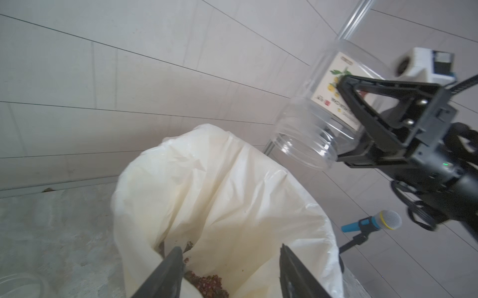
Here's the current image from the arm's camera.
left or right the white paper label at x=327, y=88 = Right
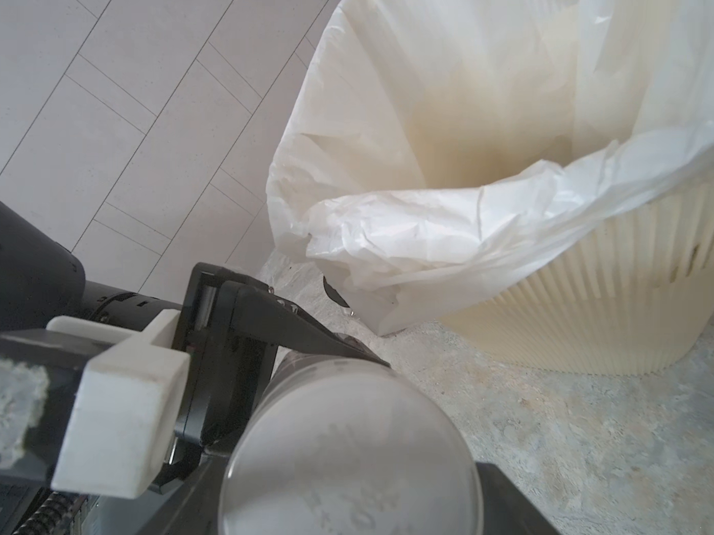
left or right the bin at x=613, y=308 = Right
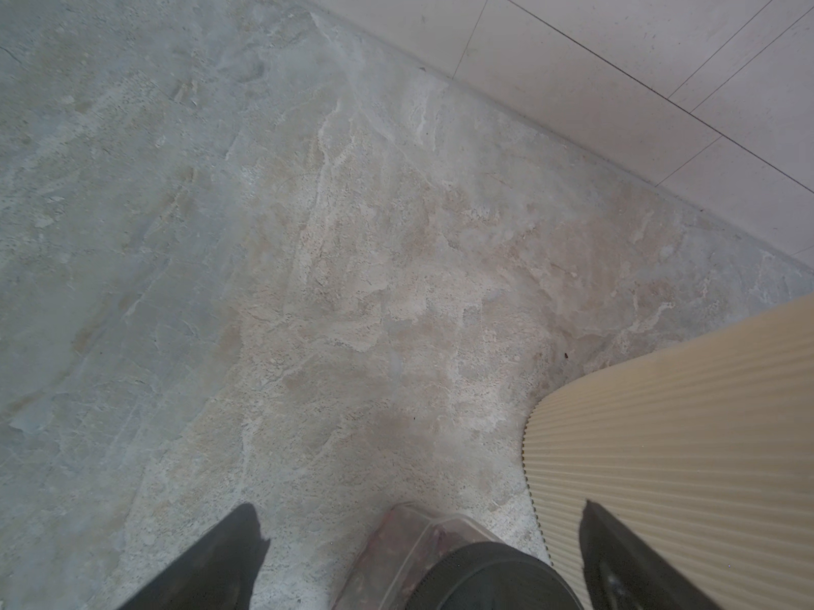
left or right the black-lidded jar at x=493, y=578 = Right
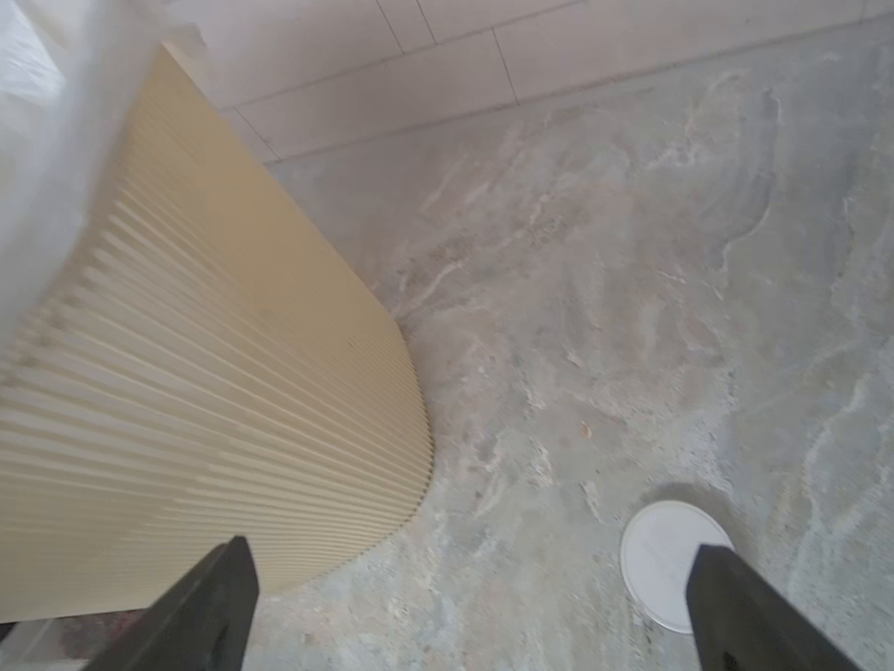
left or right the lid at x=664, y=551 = Right
